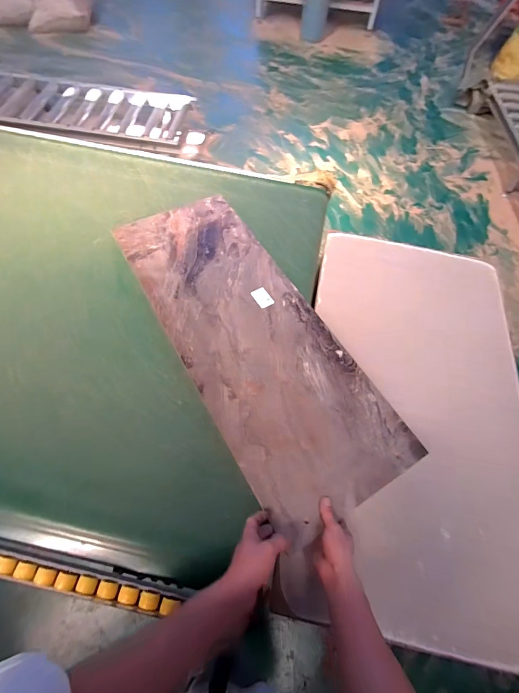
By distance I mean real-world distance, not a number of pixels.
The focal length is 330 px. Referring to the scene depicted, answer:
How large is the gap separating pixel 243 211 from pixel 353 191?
1644 millimetres

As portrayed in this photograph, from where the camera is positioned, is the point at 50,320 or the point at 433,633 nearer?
the point at 433,633

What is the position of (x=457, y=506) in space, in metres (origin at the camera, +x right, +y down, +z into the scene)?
(0.453, 0.368, 0.756)

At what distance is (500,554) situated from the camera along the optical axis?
70.9 cm

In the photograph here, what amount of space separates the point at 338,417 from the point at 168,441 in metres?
0.382

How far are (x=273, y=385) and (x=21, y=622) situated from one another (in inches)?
55.79

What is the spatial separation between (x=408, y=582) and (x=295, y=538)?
10.41 inches

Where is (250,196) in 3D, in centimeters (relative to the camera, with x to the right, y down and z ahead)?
(-2.9, -50.2, 110.1)

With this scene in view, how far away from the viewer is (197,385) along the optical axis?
0.763 m

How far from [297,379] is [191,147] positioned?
7.747 ft

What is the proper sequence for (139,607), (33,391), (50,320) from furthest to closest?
(50,320)
(33,391)
(139,607)

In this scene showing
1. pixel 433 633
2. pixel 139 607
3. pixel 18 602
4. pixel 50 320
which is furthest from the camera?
pixel 18 602

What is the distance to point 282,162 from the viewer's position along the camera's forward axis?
247.9cm

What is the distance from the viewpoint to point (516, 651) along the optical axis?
64.4 centimetres

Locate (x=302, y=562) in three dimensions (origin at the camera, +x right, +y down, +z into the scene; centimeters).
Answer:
(8.6, 43.5, 66.4)

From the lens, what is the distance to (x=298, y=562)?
66.3 centimetres

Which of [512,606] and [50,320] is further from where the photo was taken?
[50,320]

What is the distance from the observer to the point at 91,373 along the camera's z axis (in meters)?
0.750

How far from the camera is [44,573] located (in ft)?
1.839

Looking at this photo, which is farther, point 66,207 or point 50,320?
point 66,207

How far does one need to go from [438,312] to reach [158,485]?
0.845 meters

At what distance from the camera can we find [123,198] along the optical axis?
3.461 feet

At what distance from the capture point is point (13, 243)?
0.957 meters
